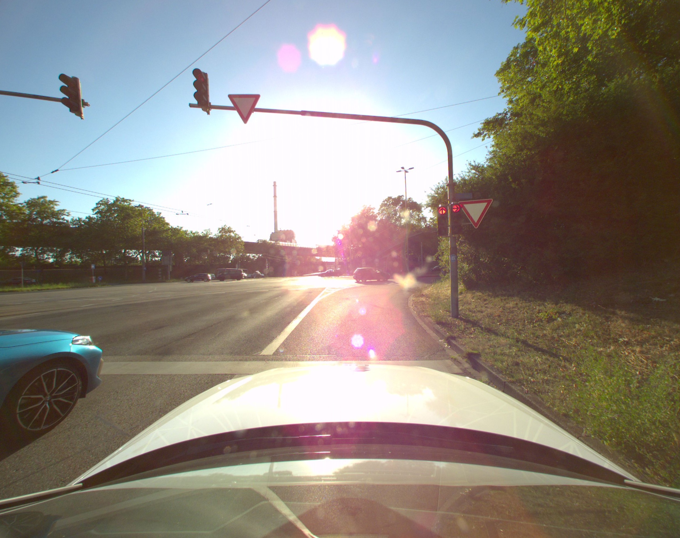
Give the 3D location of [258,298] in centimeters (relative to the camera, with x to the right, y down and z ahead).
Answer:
(-463, 164, 1368)

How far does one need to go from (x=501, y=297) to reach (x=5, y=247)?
260 feet

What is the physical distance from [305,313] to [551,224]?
25.9ft

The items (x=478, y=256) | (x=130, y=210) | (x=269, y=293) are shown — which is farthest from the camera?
(x=130, y=210)

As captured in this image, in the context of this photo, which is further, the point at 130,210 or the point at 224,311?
the point at 130,210

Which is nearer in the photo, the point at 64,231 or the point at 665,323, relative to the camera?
the point at 665,323

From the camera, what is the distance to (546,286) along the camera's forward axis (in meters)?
7.01

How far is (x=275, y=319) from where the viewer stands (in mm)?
7660

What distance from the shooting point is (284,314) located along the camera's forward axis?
28.5 feet

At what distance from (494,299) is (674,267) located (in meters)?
3.58

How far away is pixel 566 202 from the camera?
6943 mm

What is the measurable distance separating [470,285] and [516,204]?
4.31 metres

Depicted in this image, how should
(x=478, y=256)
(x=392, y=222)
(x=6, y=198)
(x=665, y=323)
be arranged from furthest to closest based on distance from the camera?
(x=392, y=222) > (x=6, y=198) > (x=478, y=256) > (x=665, y=323)

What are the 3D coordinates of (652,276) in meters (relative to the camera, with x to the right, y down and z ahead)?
(6.04, 0.18, 4.99)

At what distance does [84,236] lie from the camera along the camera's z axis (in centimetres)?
6110

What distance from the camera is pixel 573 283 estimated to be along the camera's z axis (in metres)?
6.41

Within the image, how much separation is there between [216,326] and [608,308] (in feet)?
29.1

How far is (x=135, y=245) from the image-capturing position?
54.2 m

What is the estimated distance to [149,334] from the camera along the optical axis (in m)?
6.16

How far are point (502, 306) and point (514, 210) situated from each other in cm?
327

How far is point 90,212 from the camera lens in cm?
5520

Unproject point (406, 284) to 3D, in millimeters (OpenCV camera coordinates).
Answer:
(5221, 1442, 21512)

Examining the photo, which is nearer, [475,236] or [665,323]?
[665,323]
